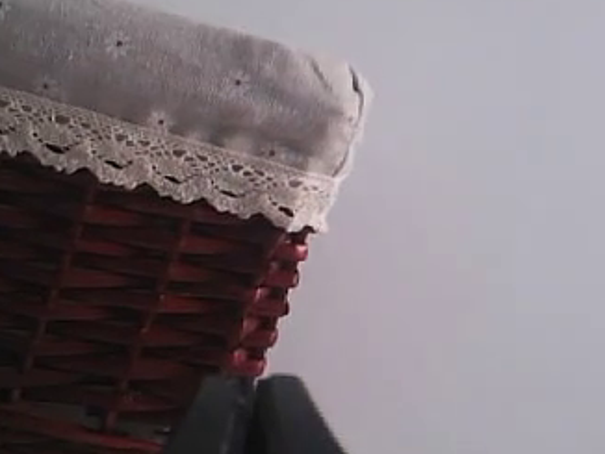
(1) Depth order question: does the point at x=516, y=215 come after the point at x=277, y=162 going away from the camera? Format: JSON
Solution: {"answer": true}
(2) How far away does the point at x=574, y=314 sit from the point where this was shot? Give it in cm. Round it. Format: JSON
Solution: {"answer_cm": 69}
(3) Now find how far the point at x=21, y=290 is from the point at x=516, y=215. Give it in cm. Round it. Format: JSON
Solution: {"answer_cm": 40}
